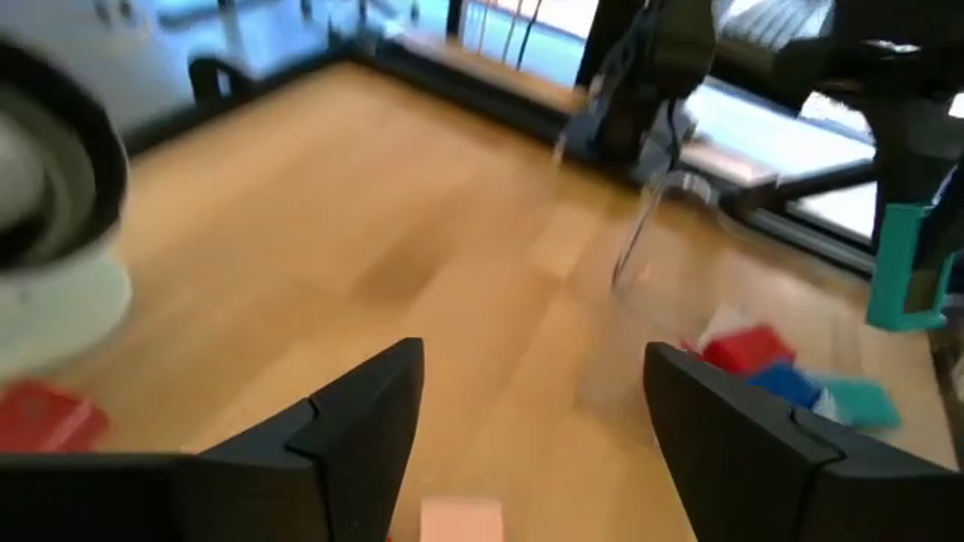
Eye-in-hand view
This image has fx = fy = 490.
Are my fingertips within 160 mm of the red block at 750,348?
no
